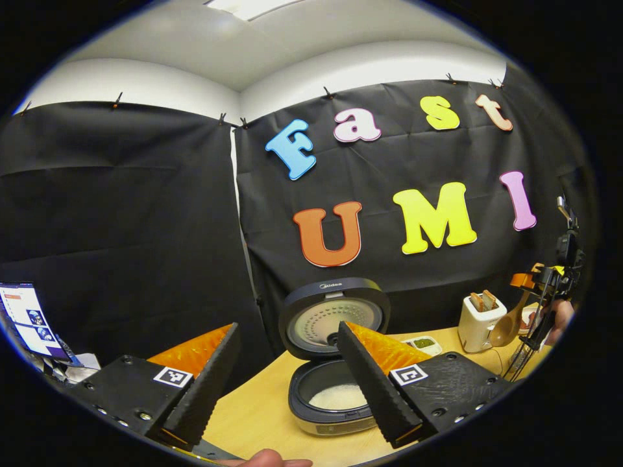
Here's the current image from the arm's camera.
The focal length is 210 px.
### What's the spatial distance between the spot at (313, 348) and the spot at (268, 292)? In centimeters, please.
approximately 68.8 centimeters

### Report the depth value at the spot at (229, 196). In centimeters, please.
approximately 100.4 centimeters

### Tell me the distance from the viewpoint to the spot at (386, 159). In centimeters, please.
approximately 82.7 centimeters

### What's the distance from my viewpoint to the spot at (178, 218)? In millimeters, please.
approximately 745 millimeters

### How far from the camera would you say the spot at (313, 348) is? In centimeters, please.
approximately 37.1 centimeters

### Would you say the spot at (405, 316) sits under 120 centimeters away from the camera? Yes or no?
yes

